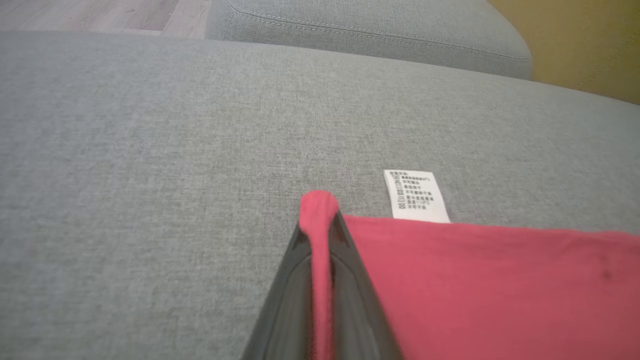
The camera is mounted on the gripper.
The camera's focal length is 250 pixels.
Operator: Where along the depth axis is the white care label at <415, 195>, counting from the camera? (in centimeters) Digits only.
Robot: 11.4
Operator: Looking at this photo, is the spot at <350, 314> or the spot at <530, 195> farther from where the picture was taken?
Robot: spot at <530, 195>
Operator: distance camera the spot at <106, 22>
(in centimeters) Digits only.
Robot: 81.1
